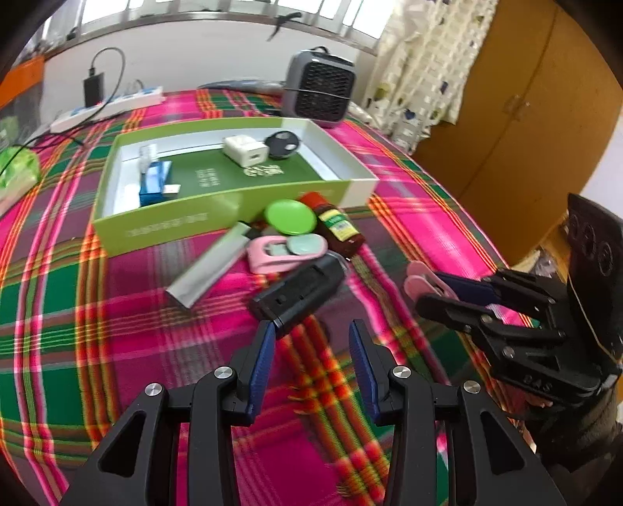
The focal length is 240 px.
Give me the range from the camera to pixel (439, 293). [cm]
15 cm.
Looking at this photo, is pixel (295, 144) farther from the camera than pixel (263, 437)?
Yes.
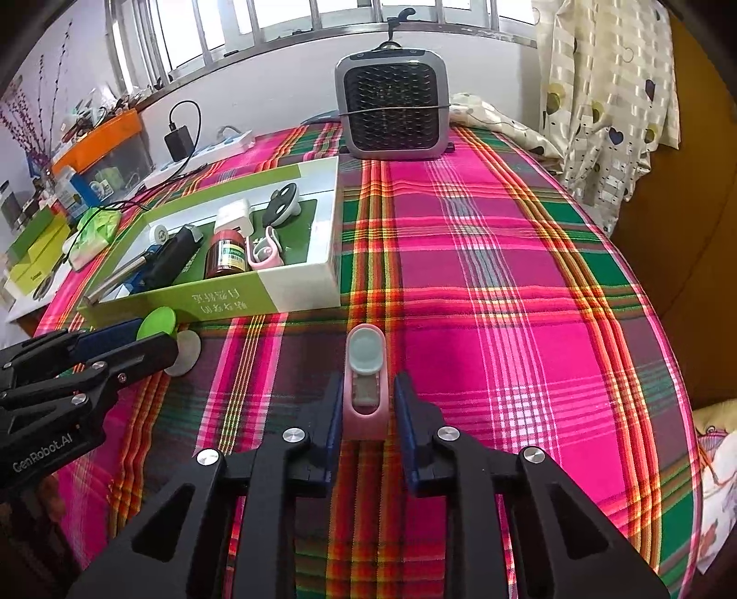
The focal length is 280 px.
Give me the range from the camera to pixel (399, 297). [cm]
16 cm.
Looking at this photo, is pixel (424, 530) farther from the camera than pixel (256, 155)?
No.
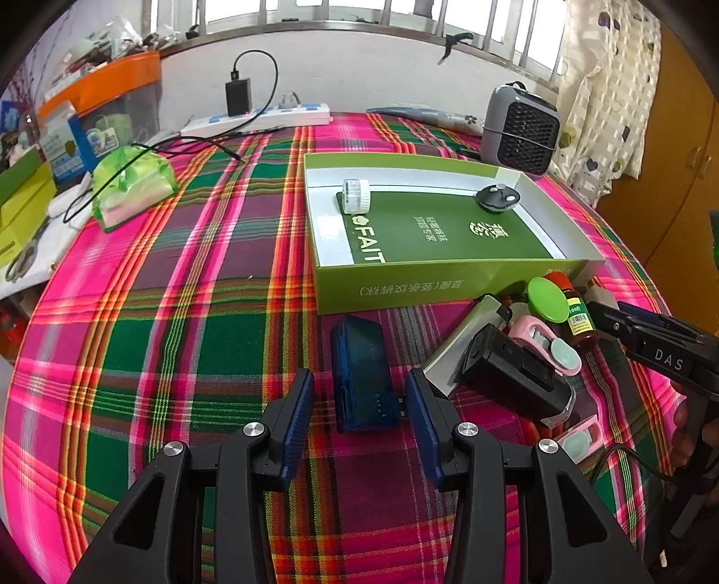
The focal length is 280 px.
Give me the range from the camera to pixel (137, 320). [cm]
13 cm.
Looking at this photo, is pixel (300, 357) farther from the camera than pixel (317, 490)?
Yes.
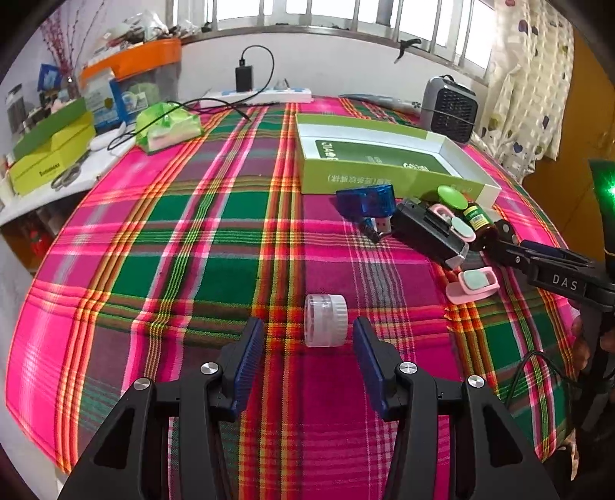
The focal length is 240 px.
Give me the range from the camera to pixel (326, 420). [cm]
10 cm.
Looking at this photo, is pixel (326, 194) farther from the camera than pixel (321, 404)?
Yes.
